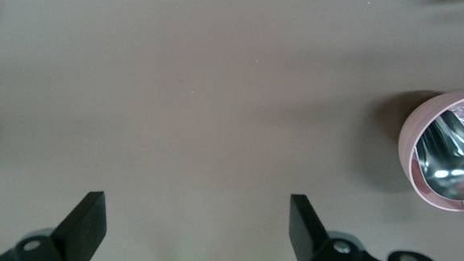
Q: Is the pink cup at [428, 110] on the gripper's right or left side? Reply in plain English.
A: Right!
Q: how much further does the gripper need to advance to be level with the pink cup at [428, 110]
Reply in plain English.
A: 302 mm forward.
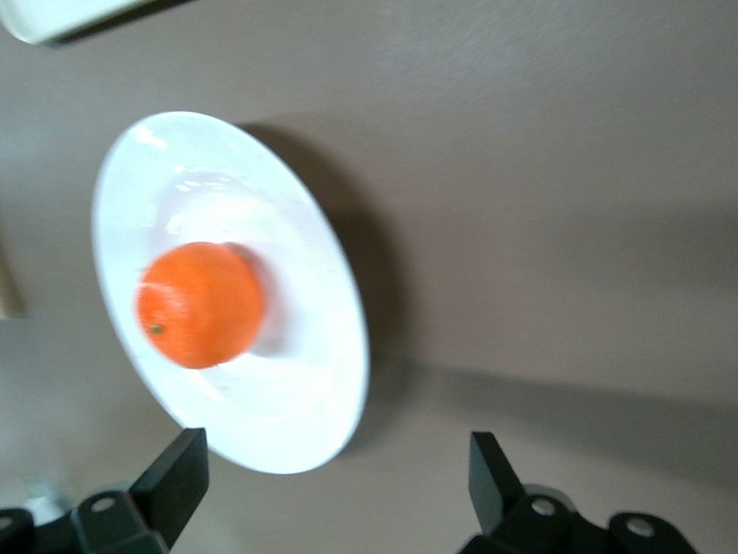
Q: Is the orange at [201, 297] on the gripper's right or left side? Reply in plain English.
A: Left!
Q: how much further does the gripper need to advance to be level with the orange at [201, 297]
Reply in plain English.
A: 81 mm forward.
